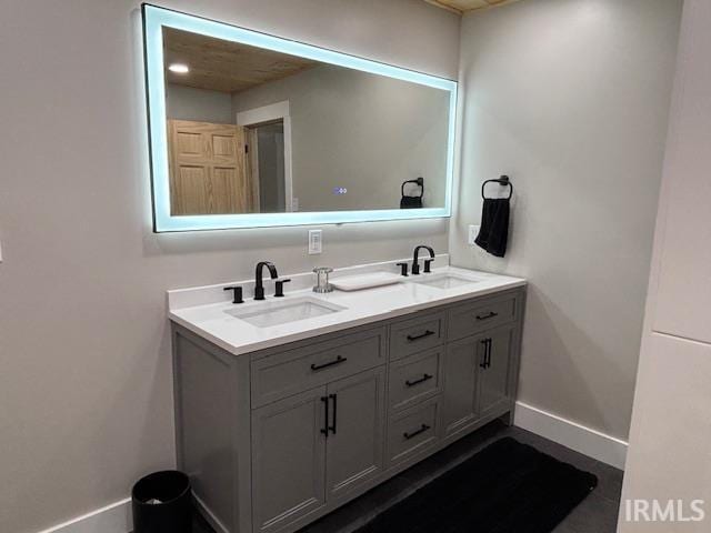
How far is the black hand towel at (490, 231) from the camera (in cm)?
270.1
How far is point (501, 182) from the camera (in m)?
2.705
